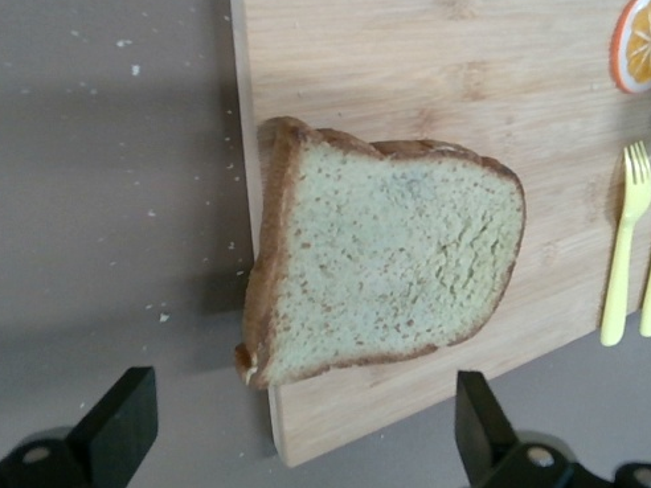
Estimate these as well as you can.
From the wrist camera's view, if the gripper slides left, is it moving toward or away from the yellow fork at x=622, y=244?
=> away from
One statement says the yellow fork at x=622, y=244 is right of the image centre; another says it is left. Which should be accepted, the second or the first?
=> the first
